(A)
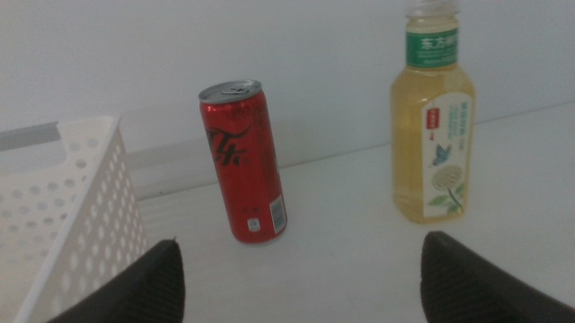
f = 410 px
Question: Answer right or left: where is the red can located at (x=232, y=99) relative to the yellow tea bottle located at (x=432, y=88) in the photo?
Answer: Left

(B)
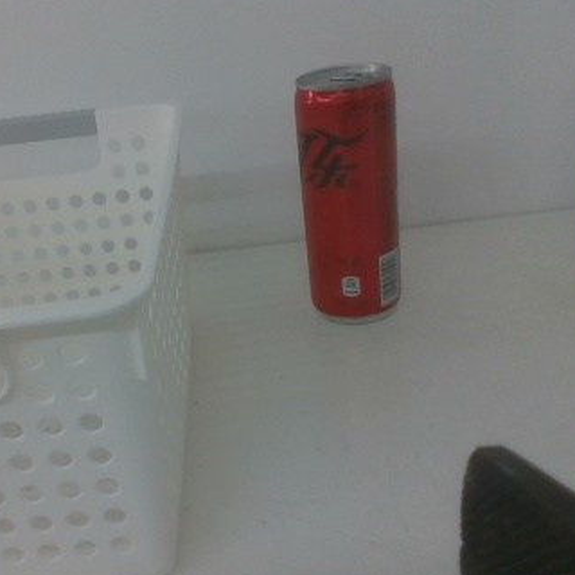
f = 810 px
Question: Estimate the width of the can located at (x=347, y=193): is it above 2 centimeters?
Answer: Yes

